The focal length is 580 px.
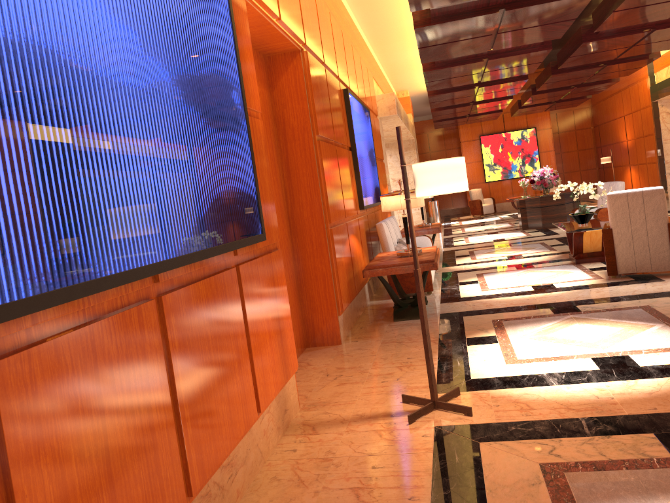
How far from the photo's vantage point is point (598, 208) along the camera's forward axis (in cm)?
947

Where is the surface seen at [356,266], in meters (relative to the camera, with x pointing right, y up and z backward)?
(0.23, -0.41, -6.21)

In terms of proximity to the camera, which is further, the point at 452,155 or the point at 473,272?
the point at 452,155

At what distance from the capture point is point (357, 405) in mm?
3646

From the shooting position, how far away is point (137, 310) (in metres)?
1.92

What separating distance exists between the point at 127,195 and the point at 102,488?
0.87 meters

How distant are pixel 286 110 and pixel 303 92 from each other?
22 centimetres

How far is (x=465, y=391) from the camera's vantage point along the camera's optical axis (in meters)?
3.61

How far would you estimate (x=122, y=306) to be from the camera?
1877mm

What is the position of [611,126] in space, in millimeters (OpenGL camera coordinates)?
(9631, 3535, -20200)

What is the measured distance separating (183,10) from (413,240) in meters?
1.72

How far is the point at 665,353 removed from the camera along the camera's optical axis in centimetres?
379

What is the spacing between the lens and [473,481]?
252 centimetres

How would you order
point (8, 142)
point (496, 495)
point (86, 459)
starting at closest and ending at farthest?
1. point (8, 142)
2. point (86, 459)
3. point (496, 495)

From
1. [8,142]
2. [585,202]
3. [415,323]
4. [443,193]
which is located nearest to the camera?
[8,142]

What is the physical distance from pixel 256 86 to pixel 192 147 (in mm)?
1267

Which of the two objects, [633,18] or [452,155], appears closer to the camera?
[633,18]

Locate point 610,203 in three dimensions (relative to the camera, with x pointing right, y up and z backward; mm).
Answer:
(2971, 268, -6246)

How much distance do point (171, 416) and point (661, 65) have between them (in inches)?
660

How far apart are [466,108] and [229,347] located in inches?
572

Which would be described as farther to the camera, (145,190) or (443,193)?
(443,193)

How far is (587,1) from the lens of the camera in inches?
282

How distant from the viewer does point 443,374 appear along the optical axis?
399 centimetres
